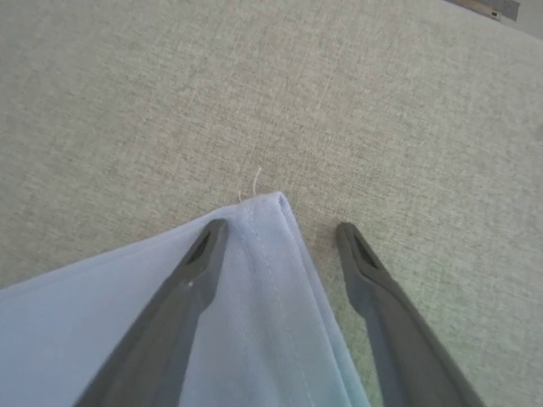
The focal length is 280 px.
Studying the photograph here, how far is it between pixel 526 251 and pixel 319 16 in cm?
13.6

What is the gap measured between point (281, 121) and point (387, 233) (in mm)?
61

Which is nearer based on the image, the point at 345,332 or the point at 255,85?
the point at 345,332

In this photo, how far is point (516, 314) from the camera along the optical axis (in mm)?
105

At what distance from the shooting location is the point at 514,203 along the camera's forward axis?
11.5cm

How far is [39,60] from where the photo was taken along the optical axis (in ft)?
0.369

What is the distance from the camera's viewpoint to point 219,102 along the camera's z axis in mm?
114

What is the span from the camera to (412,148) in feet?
0.382

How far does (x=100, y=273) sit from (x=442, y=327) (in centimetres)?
12.7

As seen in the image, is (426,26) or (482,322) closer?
(482,322)

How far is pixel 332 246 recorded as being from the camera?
0.340ft

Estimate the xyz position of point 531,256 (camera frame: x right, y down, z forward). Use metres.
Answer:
(0.106, 0.022, 0.110)

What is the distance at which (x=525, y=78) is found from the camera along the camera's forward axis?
130 mm

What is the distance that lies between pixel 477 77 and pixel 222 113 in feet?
0.394

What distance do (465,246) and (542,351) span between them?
4.9cm

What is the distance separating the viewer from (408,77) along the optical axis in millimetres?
125

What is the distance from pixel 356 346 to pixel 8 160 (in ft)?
0.479

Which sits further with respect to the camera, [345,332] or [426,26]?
[426,26]

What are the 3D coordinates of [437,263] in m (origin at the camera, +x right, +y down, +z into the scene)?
(0.064, 0.023, 0.107)

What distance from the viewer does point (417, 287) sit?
0.344 feet

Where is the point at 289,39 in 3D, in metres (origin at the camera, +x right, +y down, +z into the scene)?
(0.008, -0.074, 0.124)
